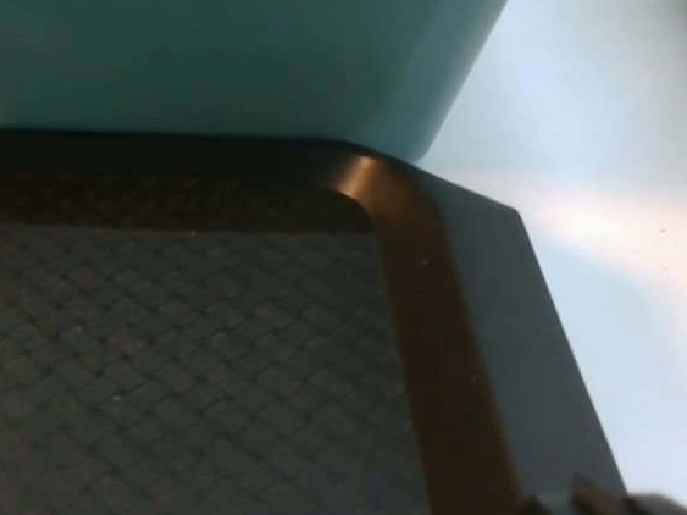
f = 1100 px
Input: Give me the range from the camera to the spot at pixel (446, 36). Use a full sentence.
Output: The estimated depth of the spot at pixel (446, 36) from the camera is 0.378 meters.
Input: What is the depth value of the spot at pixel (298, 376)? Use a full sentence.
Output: From the lens, the spot at pixel (298, 376) is about 0.315 meters away.
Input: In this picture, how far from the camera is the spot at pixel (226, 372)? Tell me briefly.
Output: The depth of the spot at pixel (226, 372) is 0.313 meters.
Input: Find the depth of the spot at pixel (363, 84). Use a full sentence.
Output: From where the picture was taken, the spot at pixel (363, 84) is about 0.394 meters away.
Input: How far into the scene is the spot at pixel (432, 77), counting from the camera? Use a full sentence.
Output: The picture puts the spot at pixel (432, 77) at a depth of 0.394 meters.
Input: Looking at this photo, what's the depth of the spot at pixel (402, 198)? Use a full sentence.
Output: Relative to the camera, the spot at pixel (402, 198) sits at a depth of 0.376 meters.
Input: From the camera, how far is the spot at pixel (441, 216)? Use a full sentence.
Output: Relative to the camera, the spot at pixel (441, 216) sits at a depth of 0.352 meters.
